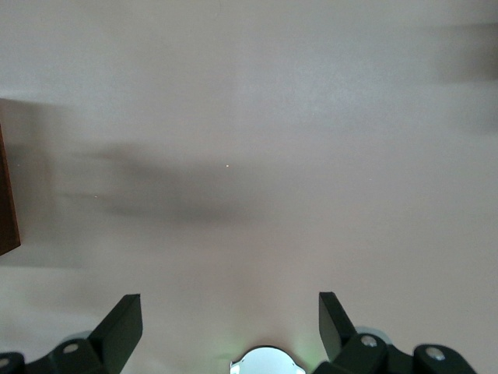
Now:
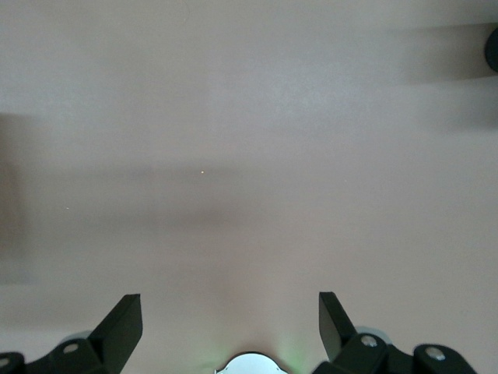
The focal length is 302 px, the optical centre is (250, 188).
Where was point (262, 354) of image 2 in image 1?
[278, 349]
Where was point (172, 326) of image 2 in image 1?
[191, 317]
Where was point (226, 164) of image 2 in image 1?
[251, 158]
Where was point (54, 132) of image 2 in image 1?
[86, 122]
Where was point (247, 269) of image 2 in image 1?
[267, 263]
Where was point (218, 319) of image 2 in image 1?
[236, 311]
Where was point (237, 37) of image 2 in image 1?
[267, 33]
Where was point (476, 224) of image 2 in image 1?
out of view
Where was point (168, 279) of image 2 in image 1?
[189, 270]
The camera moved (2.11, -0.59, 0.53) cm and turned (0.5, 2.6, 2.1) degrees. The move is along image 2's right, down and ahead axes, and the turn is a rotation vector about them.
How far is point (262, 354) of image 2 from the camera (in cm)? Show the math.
Same point in image 1: (278, 349)
Lens distortion: small
Corrected for the turn = (278, 349) rotated by (-0.5, -2.6, -2.1) degrees = (270, 351)
Shift in x = 270 − 262 = 8 px, too small to triangulate
Depth ≈ 73.6 cm
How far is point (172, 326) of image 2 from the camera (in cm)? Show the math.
Same point in image 1: (191, 317)
Lens distortion: small
Corrected for the turn = (191, 317) rotated by (-0.5, -2.6, -2.1) degrees = (181, 324)
Shift in x = 181 − 172 = 9 px, too small to triangulate
Depth ≈ 72.7 cm
